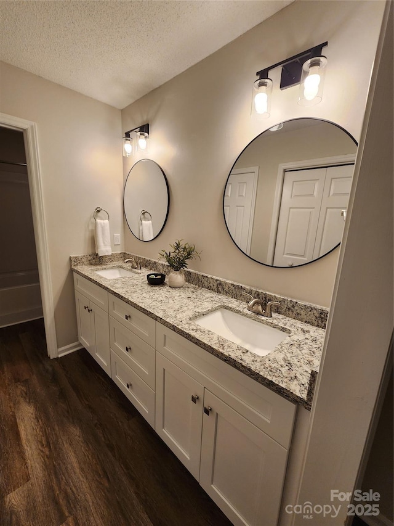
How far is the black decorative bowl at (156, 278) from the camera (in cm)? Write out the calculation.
Endpoints: (146, 278), (165, 278)
Physical size ≈ 14.6 cm
Size in pixels = 165 - 146 = 19 px
Focal length ≈ 220 px
Distance = focal length · physical size / size in pixels = 220 · 14.6 / 19 = 169.1 cm
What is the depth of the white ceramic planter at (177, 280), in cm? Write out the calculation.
Endpoints: (176, 271), (176, 288)
Physical size ≈ 12.7 cm
Size in pixels = 288 - 271 = 17 px
Distance = focal length · physical size / size in pixels = 220 · 12.7 / 17 = 164.4 cm
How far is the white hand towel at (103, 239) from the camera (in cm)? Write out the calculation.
Endpoints: (100, 219), (104, 256)
Physical size ≈ 36.1 cm
Size in pixels = √((104 - 100)² + (256 - 219)²) = 37 px
Distance = focal length · physical size / size in pixels = 220 · 36.1 / 37 = 214.6 cm
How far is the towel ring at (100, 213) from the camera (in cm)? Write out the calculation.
Endpoints: (93, 214), (109, 214)
Physical size ≈ 16.1 cm
Size in pixels = 109 - 93 = 16 px
Distance = focal length · physical size / size in pixels = 220 · 16.1 / 16 = 221.4 cm
